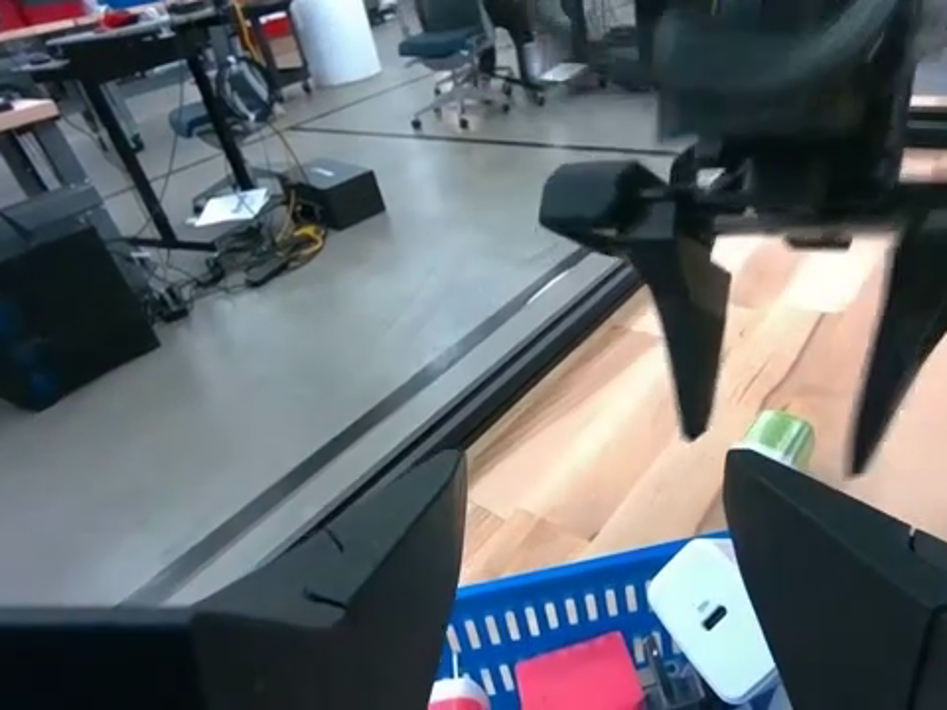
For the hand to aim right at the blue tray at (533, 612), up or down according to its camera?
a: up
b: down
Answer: b: down
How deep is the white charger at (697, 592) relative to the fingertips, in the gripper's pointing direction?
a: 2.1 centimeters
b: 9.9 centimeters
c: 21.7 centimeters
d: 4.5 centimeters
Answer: d: 4.5 centimeters
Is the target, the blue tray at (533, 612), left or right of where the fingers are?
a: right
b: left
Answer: b: left
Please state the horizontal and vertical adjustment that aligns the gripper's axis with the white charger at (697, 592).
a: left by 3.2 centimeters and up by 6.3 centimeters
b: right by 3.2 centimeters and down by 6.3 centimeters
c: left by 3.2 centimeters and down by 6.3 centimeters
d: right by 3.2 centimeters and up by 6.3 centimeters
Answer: b: right by 3.2 centimeters and down by 6.3 centimeters
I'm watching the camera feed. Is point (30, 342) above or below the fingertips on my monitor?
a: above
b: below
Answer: a: above
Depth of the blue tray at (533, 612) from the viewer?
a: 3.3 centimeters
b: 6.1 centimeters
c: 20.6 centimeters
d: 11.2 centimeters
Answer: c: 20.6 centimeters
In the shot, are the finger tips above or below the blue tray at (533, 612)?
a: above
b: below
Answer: a: above
